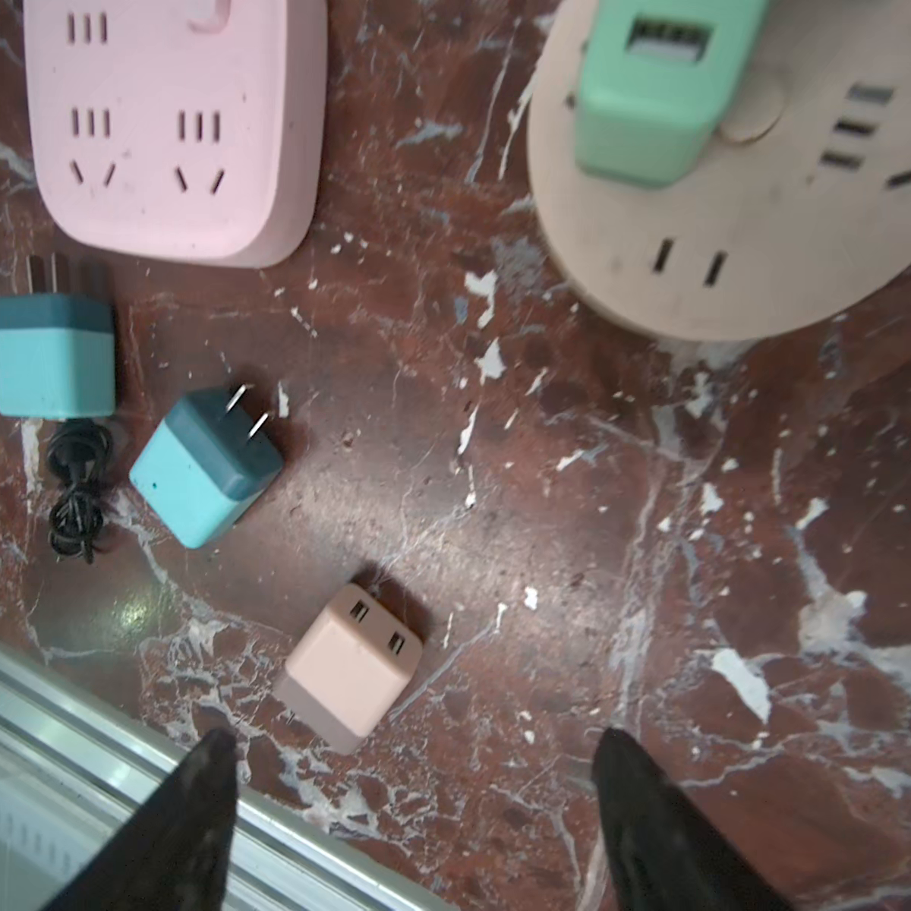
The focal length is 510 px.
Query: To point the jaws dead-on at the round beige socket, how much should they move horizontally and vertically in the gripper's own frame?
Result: 4.0 inches right, 3.6 inches up
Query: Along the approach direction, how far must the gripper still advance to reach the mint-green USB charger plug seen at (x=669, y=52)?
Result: ~1.7 inches
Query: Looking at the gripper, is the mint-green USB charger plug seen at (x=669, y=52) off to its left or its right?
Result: right
